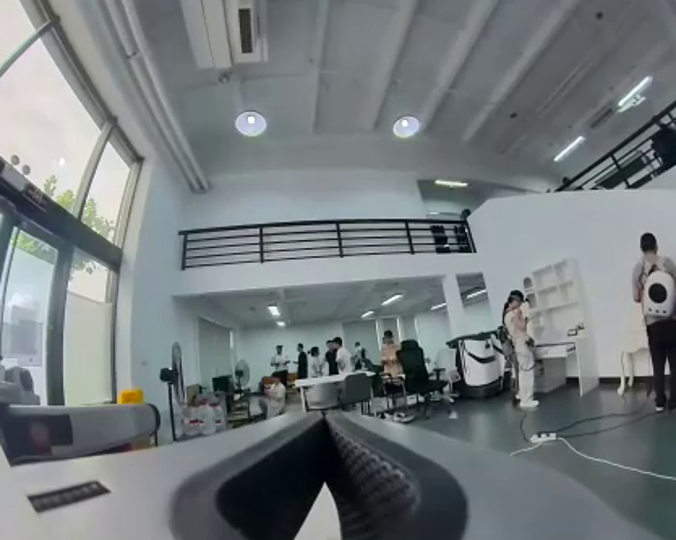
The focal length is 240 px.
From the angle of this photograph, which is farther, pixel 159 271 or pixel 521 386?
pixel 159 271

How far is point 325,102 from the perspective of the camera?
181.68 inches

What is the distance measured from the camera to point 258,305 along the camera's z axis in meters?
5.125

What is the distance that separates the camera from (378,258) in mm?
4506

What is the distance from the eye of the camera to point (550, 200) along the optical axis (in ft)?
9.894

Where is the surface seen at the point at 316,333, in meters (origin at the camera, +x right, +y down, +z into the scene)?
(-0.560, 1.679, 6.320)

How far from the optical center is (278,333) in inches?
238.04

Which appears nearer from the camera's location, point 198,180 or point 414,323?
point 198,180

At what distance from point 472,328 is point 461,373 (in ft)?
13.863

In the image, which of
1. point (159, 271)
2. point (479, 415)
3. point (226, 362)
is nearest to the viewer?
point (479, 415)

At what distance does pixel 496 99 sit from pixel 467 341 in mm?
5107

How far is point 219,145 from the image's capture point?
4.855 meters

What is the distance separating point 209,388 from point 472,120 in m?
8.709

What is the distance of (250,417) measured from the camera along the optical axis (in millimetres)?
4273

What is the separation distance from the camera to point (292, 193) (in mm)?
4860

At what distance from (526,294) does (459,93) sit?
429.1 centimetres

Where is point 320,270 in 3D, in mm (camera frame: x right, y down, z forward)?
(-311, -4, 4249)

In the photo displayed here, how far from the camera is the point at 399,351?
3.573 metres

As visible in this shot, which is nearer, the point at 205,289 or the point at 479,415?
the point at 479,415

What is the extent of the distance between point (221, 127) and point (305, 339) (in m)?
5.381

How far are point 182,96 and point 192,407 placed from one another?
541.5 centimetres

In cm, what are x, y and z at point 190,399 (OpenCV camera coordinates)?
(-257.6, 222.2, 349.4)

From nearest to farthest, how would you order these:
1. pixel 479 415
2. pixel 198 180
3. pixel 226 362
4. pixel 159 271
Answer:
pixel 479 415 < pixel 159 271 < pixel 198 180 < pixel 226 362
